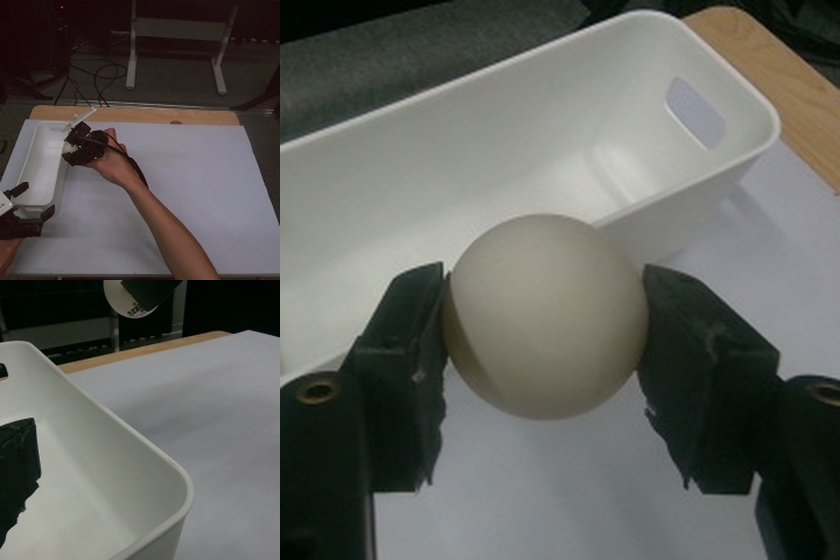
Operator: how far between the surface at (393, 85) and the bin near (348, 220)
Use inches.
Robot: approximately 42.2 inches
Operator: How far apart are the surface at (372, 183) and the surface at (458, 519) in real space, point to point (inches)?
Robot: approximately 6.4 inches
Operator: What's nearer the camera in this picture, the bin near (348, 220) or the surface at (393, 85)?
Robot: the bin near (348, 220)
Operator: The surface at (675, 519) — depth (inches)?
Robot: approximately 9.4 inches
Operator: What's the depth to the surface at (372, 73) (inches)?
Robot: approximately 46.6 inches
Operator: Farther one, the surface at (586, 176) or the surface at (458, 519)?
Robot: the surface at (586, 176)
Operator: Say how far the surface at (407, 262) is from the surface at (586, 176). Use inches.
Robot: approximately 4.9 inches
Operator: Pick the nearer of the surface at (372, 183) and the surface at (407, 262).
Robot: the surface at (372, 183)
